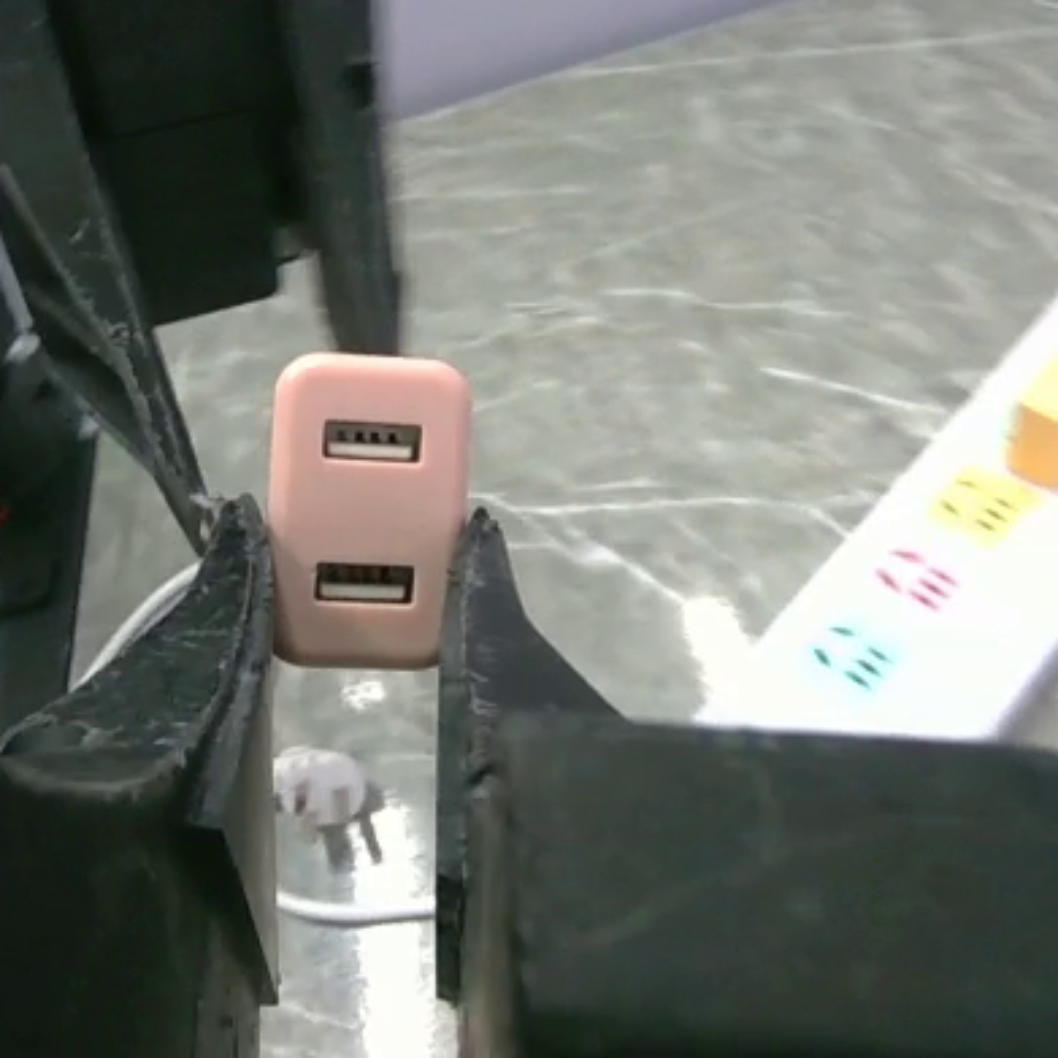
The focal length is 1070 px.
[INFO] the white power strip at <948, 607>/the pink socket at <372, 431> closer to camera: pink socket
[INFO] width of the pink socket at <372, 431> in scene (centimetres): 2.5
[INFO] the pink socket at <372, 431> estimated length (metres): 0.039
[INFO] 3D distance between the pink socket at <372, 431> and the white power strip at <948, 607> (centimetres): 33.1
